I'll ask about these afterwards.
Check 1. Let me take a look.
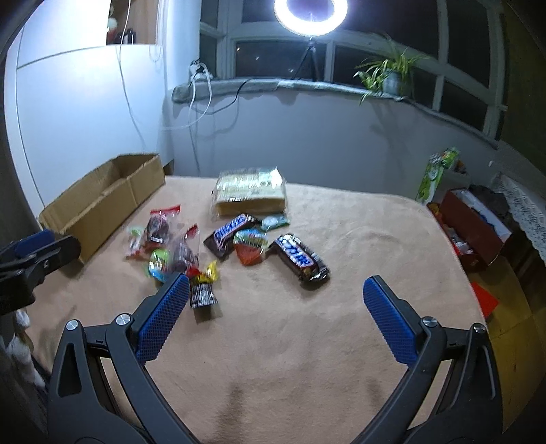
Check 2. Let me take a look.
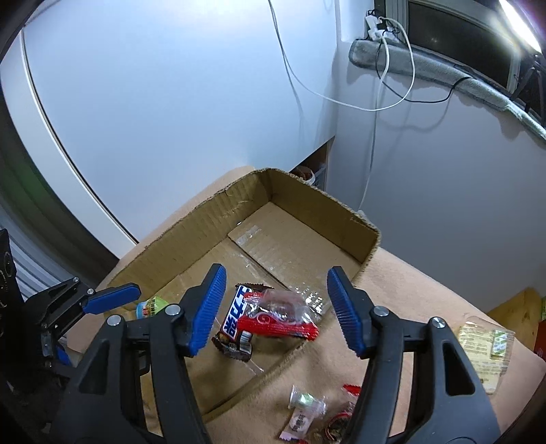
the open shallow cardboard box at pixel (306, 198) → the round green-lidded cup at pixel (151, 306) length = 0.211 m
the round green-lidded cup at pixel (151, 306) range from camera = 0.185 m
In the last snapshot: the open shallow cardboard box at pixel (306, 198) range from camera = 0.233 m
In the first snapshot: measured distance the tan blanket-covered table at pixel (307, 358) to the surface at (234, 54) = 1.629 m
